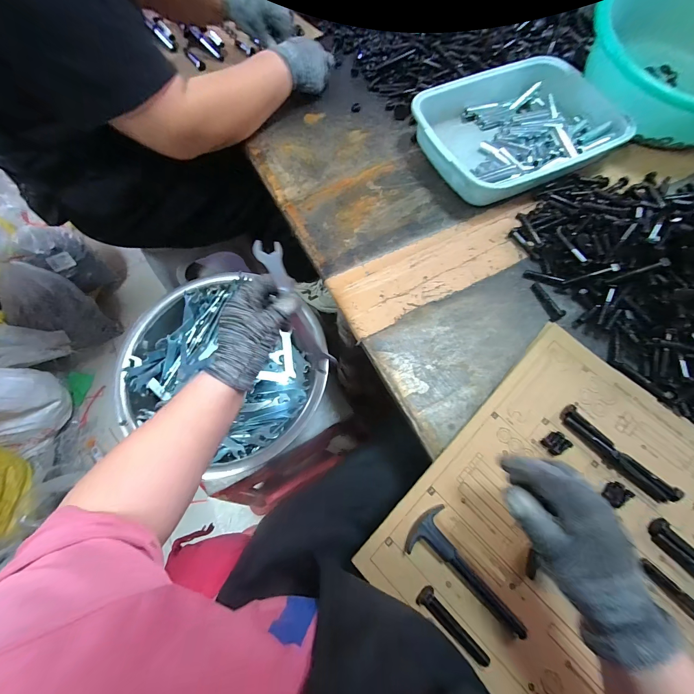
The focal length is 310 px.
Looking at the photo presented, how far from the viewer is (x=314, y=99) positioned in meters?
0.64

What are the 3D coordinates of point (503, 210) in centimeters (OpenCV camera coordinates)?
(25.6, -22.3, 51.3)

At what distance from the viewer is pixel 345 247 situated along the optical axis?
1.593 ft

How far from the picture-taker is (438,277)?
0.47m

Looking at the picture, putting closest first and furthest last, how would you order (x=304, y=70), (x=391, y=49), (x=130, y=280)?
1. (x=304, y=70)
2. (x=391, y=49)
3. (x=130, y=280)

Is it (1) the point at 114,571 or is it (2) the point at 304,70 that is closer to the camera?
(1) the point at 114,571

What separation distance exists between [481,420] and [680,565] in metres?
0.23

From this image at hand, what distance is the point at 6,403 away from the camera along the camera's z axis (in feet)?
2.95

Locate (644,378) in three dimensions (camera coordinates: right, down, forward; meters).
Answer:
(0.380, 0.041, 0.401)

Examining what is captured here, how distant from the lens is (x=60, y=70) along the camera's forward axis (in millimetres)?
456

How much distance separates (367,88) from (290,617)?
85.6 cm

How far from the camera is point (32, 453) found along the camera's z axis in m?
1.03

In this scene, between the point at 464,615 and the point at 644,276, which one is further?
the point at 644,276

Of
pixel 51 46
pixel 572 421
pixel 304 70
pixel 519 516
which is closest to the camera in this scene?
pixel 519 516

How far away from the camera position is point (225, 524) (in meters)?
0.86

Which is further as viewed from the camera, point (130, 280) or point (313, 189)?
point (130, 280)

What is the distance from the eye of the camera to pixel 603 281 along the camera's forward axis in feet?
1.39

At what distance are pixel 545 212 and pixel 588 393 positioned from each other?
28.6 centimetres

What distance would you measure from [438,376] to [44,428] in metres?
1.29

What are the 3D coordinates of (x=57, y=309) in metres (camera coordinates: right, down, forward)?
(-0.994, -0.128, 1.080)

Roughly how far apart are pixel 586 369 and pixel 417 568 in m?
0.31

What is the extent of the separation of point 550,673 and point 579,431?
231mm

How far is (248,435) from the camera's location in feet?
1.66
